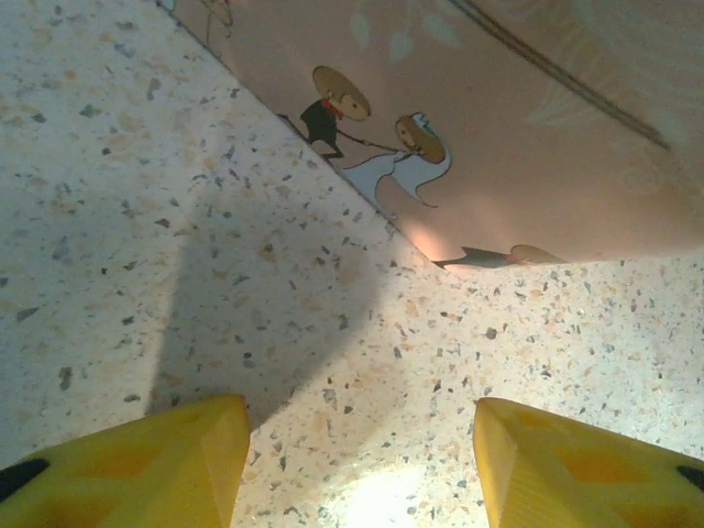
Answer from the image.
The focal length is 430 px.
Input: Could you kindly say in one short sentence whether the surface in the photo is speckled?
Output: Yes, the surface is covered in small speckles.
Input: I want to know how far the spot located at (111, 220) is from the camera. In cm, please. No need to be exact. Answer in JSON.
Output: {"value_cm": 9}
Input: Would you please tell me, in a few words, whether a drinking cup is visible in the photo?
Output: No, no cup visible.
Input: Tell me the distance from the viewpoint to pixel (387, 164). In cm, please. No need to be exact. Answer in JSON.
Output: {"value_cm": 9}
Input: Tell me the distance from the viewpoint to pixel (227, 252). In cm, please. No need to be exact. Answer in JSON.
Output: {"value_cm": 10}
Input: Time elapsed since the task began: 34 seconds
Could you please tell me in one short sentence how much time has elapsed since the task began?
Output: 34 seconds have elapsed since the task began.
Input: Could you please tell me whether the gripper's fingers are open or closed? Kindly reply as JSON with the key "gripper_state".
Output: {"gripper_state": "open"}
